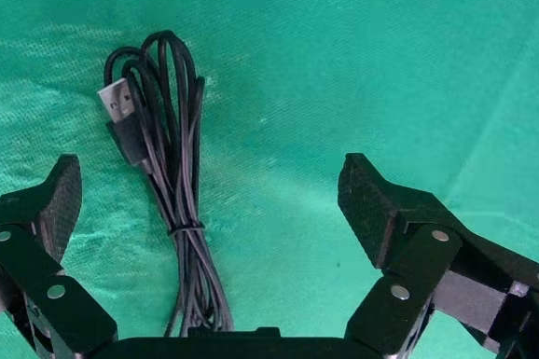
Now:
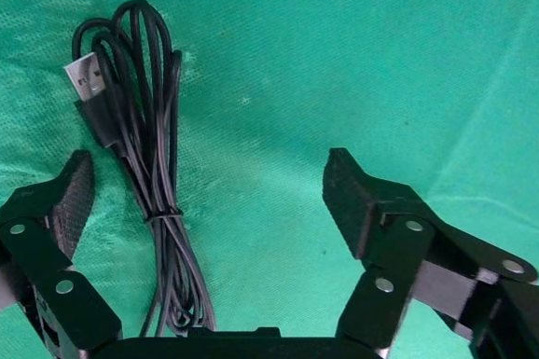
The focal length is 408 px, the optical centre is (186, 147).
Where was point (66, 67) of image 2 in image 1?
[99, 92]
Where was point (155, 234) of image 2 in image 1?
[178, 246]
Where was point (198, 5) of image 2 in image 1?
[219, 33]
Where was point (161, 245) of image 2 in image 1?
[184, 256]
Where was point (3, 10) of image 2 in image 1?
[43, 41]
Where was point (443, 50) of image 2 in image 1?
[451, 71]
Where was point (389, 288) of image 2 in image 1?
on the gripper
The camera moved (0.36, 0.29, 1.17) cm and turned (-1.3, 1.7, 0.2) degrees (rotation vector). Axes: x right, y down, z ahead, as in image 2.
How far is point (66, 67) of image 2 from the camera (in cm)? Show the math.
Same point in image 1: (99, 92)
Lens distortion: small
Corrected for the turn = (99, 92) rotated by (1.3, -1.7, -0.2) degrees = (86, 82)
Shift in x = 86 - 66 = 20 px
Pixels from centre = 86 - 186 = -100 px
Depth = (focal length * move right - pixels from centre * move ahead) / shift = (408 * 0.36 - (-100) * 1.17) / 20 = (146.88 - (-117)) / 20 = 263.88 / 20 = 13.2 cm
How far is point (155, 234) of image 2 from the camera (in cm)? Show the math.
Same point in image 1: (178, 246)
Lens distortion: small
Corrected for the turn = (178, 246) rotated by (1.3, -1.7, -0.2) degrees = (166, 236)
Shift in x = 166 - 155 = 11 px
Pixels from centre = 166 - 186 = -20 px
Depth = (focal length * move right - pixels from centre * move ahead) / shift = (408 * 0.36 - (-20) * 1.17) / 11 = (146.88 - (-23.4)) / 11 = 170.28 / 11 = 15.5 cm
